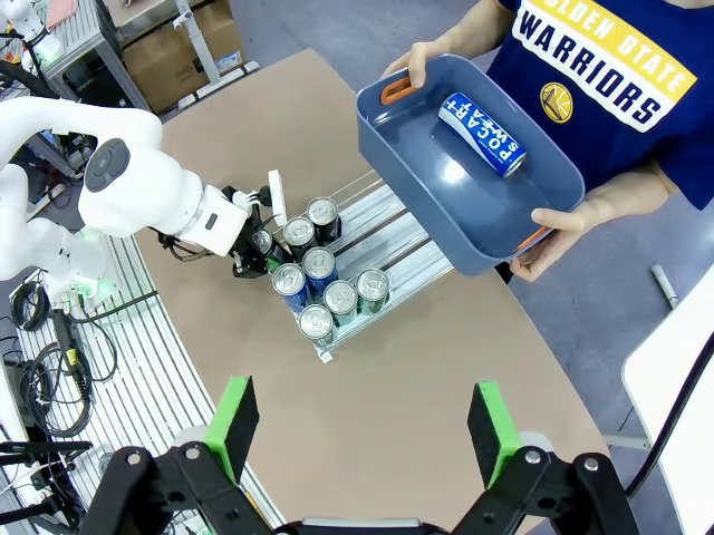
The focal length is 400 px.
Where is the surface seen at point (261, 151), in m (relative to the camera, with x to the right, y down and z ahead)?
(-0.207, -0.278, 0.837)

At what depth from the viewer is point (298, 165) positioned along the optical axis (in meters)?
0.826

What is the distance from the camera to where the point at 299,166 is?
0.825 metres

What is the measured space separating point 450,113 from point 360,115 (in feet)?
0.432

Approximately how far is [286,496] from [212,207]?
1.716ft

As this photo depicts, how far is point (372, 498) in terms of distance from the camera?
65.2 cm

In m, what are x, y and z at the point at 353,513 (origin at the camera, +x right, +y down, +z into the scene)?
(-0.005, 0.428, 0.645)

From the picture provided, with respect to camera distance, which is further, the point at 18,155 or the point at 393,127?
the point at 18,155

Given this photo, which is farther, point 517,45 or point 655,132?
point 517,45

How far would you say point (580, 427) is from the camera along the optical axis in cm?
67.5

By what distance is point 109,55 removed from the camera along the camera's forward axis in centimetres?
132.7

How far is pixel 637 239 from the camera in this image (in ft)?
5.659

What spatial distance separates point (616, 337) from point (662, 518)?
1031mm

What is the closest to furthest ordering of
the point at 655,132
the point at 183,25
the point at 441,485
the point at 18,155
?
the point at 655,132
the point at 441,485
the point at 183,25
the point at 18,155

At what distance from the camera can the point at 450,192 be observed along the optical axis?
0.558m

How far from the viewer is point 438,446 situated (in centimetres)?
67.5

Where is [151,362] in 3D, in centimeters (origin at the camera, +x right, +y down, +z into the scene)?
(-48.2, 20.1, 85.1)

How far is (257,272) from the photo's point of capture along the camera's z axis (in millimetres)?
601

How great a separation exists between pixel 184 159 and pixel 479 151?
64.7cm

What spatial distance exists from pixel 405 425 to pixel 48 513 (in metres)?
0.940

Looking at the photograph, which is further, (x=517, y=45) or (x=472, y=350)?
(x=472, y=350)

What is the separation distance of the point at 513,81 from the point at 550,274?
4.334 feet

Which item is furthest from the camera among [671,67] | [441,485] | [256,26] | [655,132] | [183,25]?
[256,26]
